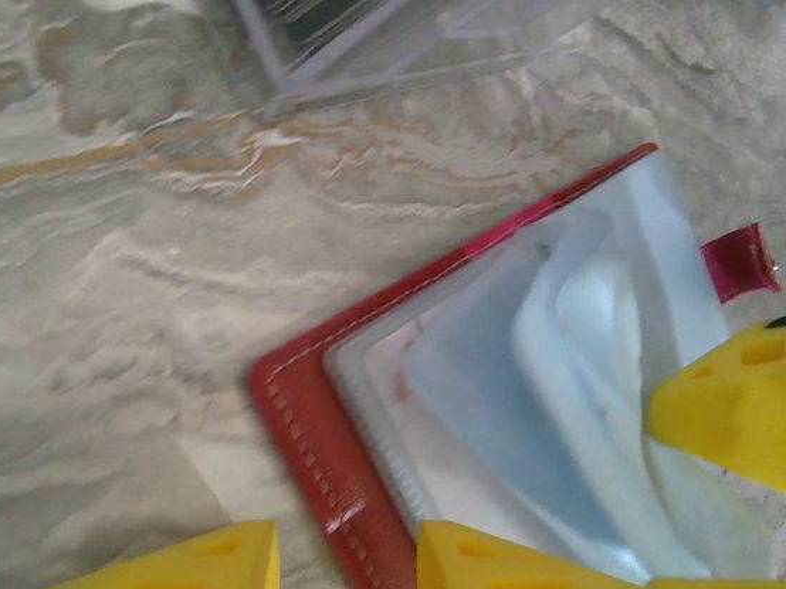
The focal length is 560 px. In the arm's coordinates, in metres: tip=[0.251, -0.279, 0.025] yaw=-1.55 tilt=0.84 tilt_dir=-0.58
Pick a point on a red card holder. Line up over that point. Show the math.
Red card holder: pixel (301, 410)
Going straight down, the gripper lands at: (318, 544)
Gap right in the picture ~ -0.004 m
Gap up in the picture ~ 0.024 m
Picture right, in the arm's axes = (cos(yaw), sin(yaw)) = (cos(-1.55), sin(-1.55)) = (0.021, -1.000)
Picture up, in the arm's axes = (-sin(yaw), cos(yaw)) = (1.000, 0.021)
Move = gap right * picture right + gap up * picture up = -0.004 * (0.021, -1.000) + 0.024 * (1.000, 0.021) = (0.024, 0.005) m
Target = tip + move = (0.251, -0.279) + (0.024, 0.005) = (0.275, -0.274) m
Distance to move = sqrt(0.024**2 + 0.005**2) = 0.025 m
Already lined up (within 0.02 m)? 0.025 >= 0.02, so no
